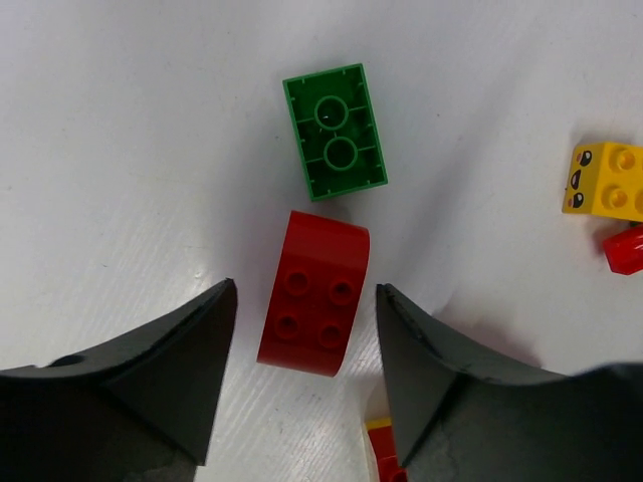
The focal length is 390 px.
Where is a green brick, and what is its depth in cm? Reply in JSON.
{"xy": [329, 102], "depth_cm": 15.3}
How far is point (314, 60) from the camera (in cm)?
16.9
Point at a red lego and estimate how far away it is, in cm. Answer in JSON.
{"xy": [325, 253], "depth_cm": 14.2}
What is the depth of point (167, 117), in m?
0.167
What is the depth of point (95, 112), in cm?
16.4
